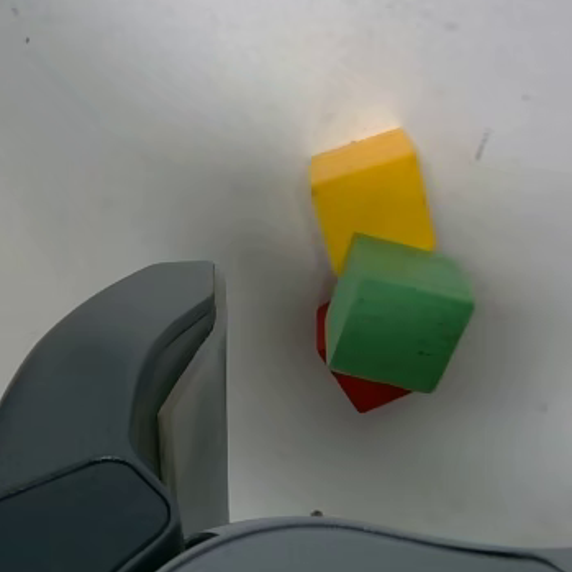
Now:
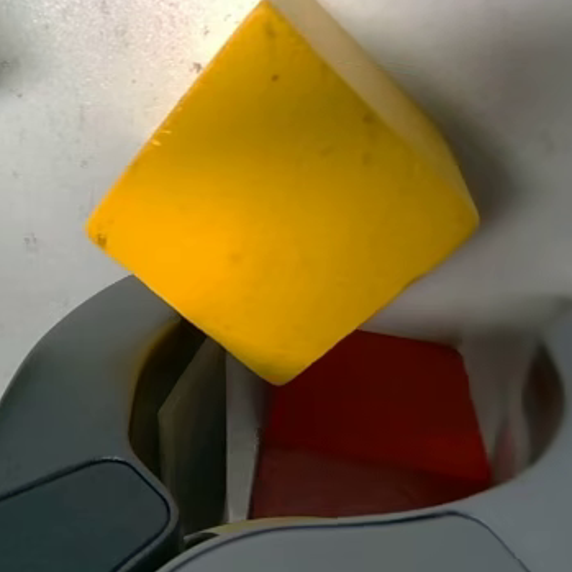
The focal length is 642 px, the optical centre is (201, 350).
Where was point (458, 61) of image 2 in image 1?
[463, 177]
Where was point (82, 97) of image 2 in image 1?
[310, 134]
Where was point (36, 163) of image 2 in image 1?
[273, 153]
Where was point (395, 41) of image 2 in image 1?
[444, 161]
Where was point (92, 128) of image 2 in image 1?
[307, 148]
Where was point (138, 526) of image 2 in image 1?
on the gripper
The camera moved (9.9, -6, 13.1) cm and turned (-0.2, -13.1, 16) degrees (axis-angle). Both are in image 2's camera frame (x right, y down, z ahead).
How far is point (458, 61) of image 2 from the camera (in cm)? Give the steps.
In image 1: (463, 177)
Lens distortion: small
Corrected for the turn = (463, 177) rotated by (0.2, 13.1, -16) degrees = (584, 58)
Shift in x = 584 - 458 = 126 px
Pixels from centre = 584 - 201 = 383 px
Depth = (focal length * move right - pixels from centre * move ahead) / shift = (642 * 9.9 - 383 * 13.1) / 126 = (6355.8 - 5017.3) / 126 = 1338.5 / 126 = 10.6 cm
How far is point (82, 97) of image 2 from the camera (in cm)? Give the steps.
In image 1: (310, 134)
Lens distortion: small
Corrected for the turn = (310, 134) rotated by (0.2, 13.1, -16) degrees = (398, 75)
Shift in x = 398 - 82 = 316 px
Pixels from centre = 398 - 201 = 197 px
Depth = (focal length * move right - pixels from centre * move ahead) / shift = (642 * 9.9 - 197 * 13.1) / 316 = (6355.8 - 2580.7) / 316 = 3775.1 / 316 = 11.9 cm
